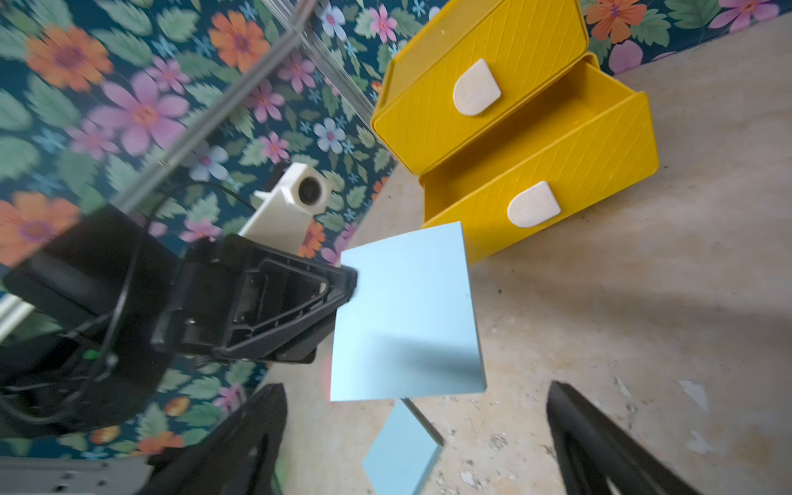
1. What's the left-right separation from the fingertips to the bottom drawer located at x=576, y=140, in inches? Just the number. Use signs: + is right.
4.7
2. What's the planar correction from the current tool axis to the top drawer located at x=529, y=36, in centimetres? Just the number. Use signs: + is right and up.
10.1, 12.8
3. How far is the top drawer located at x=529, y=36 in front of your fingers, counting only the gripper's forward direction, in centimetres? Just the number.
22.4
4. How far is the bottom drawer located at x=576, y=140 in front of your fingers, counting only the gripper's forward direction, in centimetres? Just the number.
14.7
